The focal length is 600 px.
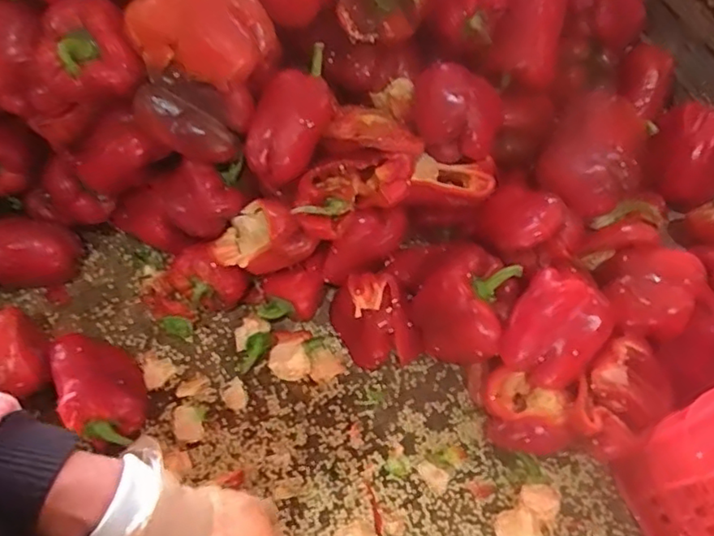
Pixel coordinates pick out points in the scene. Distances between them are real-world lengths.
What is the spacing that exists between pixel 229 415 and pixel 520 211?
0.385 meters

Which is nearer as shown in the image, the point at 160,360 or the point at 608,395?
the point at 608,395

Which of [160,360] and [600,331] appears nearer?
[600,331]

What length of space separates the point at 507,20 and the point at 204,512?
603mm

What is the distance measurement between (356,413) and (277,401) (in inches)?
3.55

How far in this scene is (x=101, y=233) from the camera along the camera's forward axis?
0.777 meters

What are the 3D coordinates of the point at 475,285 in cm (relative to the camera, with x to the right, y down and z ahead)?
(11.7, 1.8, 58.5)

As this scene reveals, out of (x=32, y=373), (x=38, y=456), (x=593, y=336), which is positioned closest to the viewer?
(x=38, y=456)

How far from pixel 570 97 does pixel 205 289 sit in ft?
1.646

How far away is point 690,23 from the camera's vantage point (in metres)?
0.759

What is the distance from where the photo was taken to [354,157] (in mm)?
615

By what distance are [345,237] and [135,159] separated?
9.43 inches

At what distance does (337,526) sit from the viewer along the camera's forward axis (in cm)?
59.9

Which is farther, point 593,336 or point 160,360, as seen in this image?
point 160,360

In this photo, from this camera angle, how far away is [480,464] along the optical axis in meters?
0.616

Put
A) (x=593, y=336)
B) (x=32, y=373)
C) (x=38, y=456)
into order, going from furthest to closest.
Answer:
(x=32, y=373) → (x=593, y=336) → (x=38, y=456)

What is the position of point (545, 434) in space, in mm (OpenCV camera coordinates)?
(188, 166, 581)

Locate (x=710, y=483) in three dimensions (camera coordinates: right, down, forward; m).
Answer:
(0.271, 0.165, 0.439)

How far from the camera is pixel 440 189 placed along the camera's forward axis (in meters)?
0.626

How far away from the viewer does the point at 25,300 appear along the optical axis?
0.749 metres

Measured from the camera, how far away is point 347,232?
2.109 feet

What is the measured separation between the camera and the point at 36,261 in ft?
2.357

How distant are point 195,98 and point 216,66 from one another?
0.040 metres
